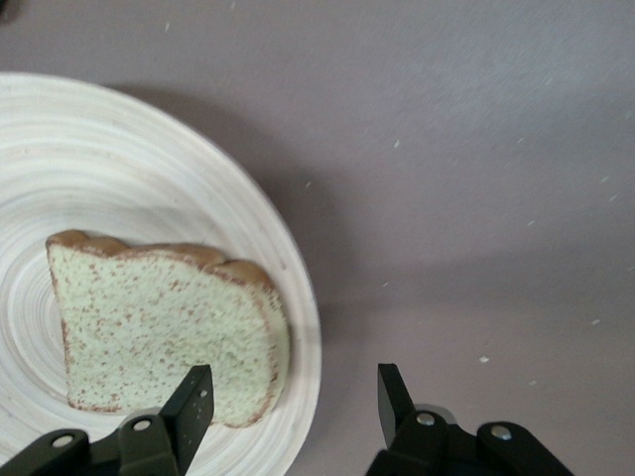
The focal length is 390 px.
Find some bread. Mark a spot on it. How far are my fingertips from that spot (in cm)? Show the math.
Where the fingertips would meet: pixel (294, 379), depth ≈ 16.4 cm
Bread: pixel (153, 311), depth ≈ 22.5 cm
Ahead = object depth − fingertip depth = 22.5 − 16.4 = 6.1 cm
Right of the fingertips ≈ -8.7 cm
Down from the fingertips ≈ -1.7 cm
Total distance = √(ahead² + right² + down²) = √(6.1² + (-8.7)² + (-1.7)²) = 10.8 cm
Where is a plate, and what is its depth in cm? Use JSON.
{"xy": [95, 161], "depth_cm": 21.5}
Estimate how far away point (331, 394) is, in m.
0.273
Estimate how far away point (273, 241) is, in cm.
20.4
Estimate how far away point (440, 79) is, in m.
0.218
